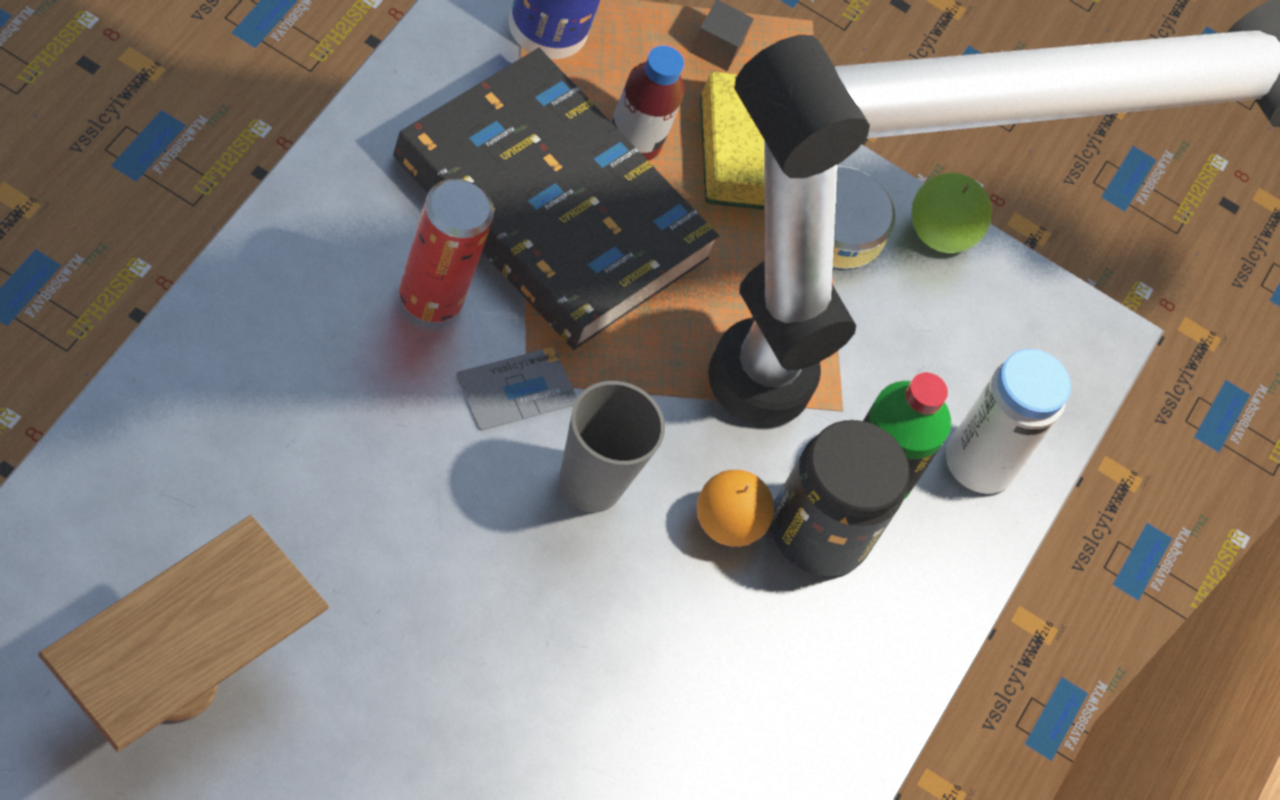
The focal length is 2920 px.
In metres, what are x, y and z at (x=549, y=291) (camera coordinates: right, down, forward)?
(-0.072, -0.086, 2.320)

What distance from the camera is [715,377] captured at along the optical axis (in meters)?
2.333

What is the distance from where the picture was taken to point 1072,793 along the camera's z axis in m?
2.815

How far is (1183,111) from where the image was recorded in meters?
3.431

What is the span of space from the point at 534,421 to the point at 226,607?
1.131 feet

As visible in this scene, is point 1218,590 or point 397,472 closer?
point 397,472

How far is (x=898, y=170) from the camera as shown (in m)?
2.508

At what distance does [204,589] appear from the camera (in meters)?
2.059

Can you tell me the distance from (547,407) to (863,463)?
262 mm

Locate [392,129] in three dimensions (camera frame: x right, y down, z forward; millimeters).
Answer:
(-204, -223, 2407)

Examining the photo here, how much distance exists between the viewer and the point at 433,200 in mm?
2218

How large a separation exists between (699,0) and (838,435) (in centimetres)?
122.4

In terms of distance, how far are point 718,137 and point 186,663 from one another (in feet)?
2.246

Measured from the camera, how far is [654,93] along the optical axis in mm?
2373

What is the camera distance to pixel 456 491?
2251mm

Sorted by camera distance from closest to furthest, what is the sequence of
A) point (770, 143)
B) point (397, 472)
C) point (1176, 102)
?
point (770, 143), point (1176, 102), point (397, 472)

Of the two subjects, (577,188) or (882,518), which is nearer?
(882,518)
